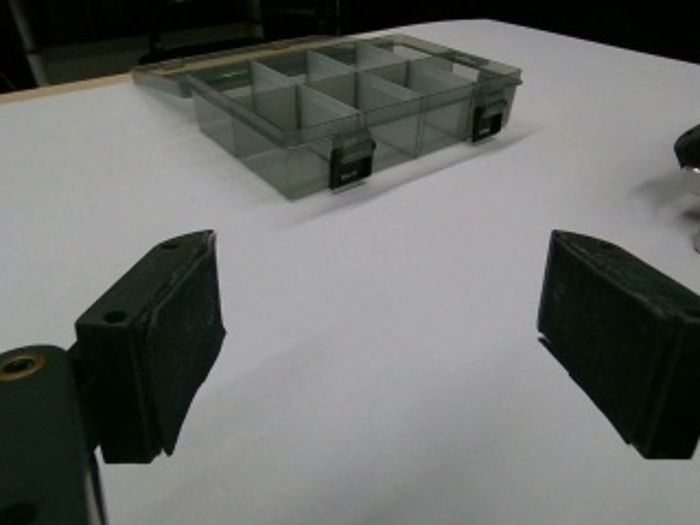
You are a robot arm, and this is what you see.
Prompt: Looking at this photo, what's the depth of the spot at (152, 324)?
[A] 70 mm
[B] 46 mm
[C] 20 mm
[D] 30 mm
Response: A

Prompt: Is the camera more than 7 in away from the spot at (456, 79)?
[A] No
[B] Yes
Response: B

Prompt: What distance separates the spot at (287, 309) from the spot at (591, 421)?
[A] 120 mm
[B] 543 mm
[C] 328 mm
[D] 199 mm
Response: A

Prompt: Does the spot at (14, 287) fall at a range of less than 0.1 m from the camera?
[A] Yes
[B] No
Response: B

